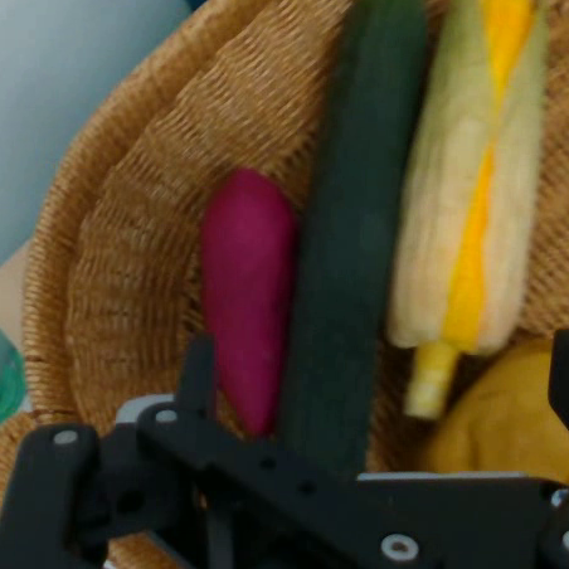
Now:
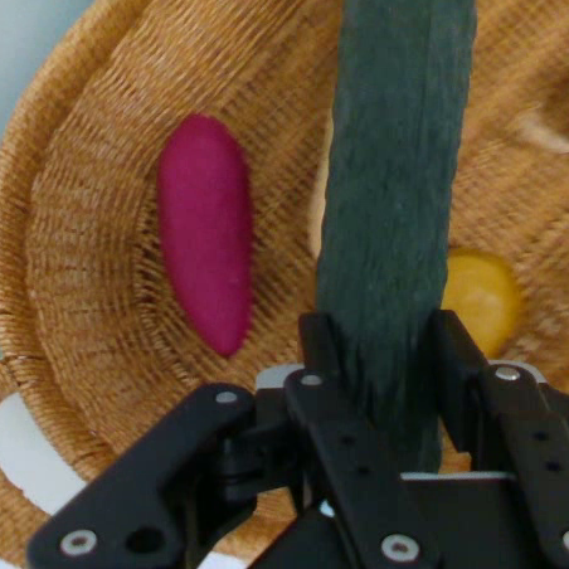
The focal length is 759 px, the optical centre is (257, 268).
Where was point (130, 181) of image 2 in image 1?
[182, 225]
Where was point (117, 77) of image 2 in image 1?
[181, 118]
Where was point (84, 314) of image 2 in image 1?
[122, 363]
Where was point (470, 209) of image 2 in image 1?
[553, 295]
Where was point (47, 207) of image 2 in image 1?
[94, 247]
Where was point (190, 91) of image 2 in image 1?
[255, 137]
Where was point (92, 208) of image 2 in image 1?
[140, 250]
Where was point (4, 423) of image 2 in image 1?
hidden
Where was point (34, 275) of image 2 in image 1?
[74, 319]
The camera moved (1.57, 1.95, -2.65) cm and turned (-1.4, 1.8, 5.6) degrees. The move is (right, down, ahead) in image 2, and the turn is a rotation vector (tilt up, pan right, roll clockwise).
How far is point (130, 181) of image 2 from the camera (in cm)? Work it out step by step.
Match in image 1: (182, 225)
Lens distortion: small
Corrected for the turn = (182, 225) rotated by (1.4, -1.8, -5.6) degrees = (153, 215)
Shift in y = 215 − 181 = 34 px
Pixels from centre = 215 − 268 = -53 px
Depth = (focal length × move down − pixels from centre × move ahead) ÷ shift = (759 × 1.95 − (-53) × (-2.65)) ÷ 34 = (1480.05 − 140.45) ÷ 34 = 1339.6 ÷ 34 = 39.4 cm
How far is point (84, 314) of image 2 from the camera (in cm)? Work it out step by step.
Match in image 1: (122, 363)
Lens distortion: small
Corrected for the turn = (122, 363) rotated by (1.4, -1.8, -5.6) degrees = (107, 359)
Shift in y = 359 − 314 = 45 px
Pixels from centre = 359 − 268 = 91 px
Depth = (focal length × move down − pixels from centre × move ahead) ÷ shift = (759 × 1.95 − 91 × (-2.65)) ÷ 45 = (1480.05 − (-241.15)) ÷ 45 = 1721.2 ÷ 45 = 38.2 cm
